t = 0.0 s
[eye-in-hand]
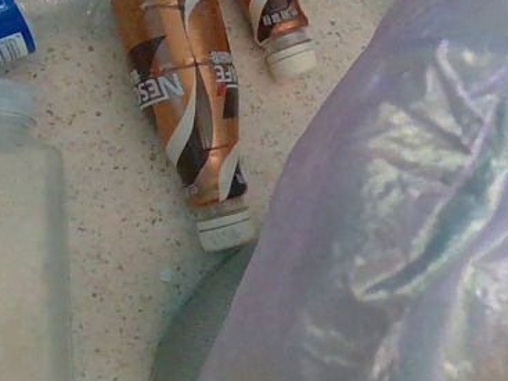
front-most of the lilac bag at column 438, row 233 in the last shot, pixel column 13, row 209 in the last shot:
The lilac bag at column 438, row 233 in the last shot
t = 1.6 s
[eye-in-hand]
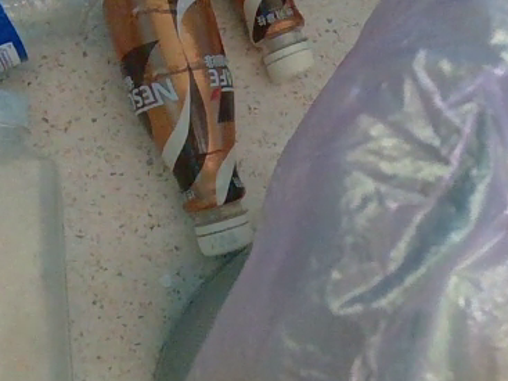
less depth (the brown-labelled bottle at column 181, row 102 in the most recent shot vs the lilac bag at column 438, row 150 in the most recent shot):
The lilac bag
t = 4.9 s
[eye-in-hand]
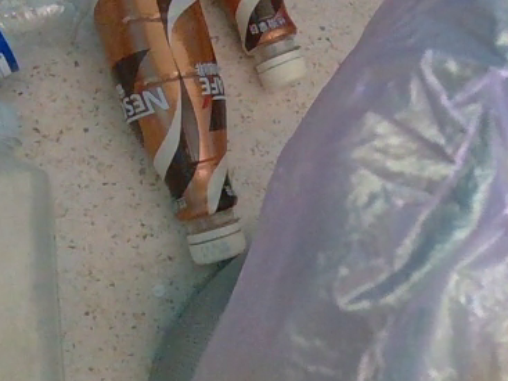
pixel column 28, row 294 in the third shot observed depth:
300 mm
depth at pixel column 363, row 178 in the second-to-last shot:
61 mm
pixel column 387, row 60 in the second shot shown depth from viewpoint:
67 mm
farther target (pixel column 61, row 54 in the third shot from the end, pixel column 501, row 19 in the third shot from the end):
Pixel column 61, row 54 in the third shot from the end
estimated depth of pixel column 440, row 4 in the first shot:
74 mm
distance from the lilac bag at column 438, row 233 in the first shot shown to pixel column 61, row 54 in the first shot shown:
313 mm
